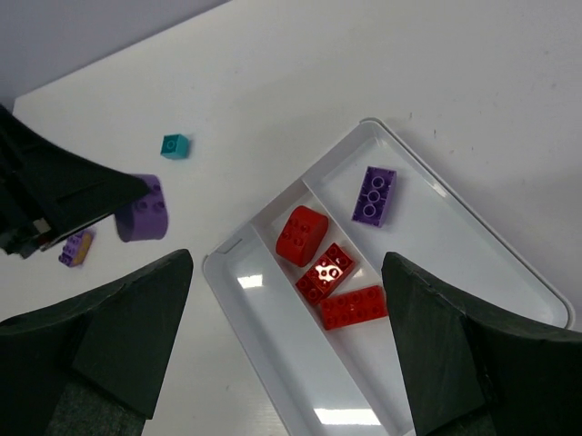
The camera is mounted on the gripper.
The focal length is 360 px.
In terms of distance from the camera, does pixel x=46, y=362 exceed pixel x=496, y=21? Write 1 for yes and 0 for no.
0
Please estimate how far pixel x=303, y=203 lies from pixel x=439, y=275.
17.1 centimetres
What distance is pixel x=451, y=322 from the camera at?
8.1 centimetres
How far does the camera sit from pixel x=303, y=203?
42.9 centimetres
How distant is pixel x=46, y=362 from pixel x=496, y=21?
49.6 centimetres
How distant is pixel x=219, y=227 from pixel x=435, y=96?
31.0 centimetres
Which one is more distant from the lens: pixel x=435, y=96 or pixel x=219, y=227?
pixel x=219, y=227
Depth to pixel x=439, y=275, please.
35.4 centimetres
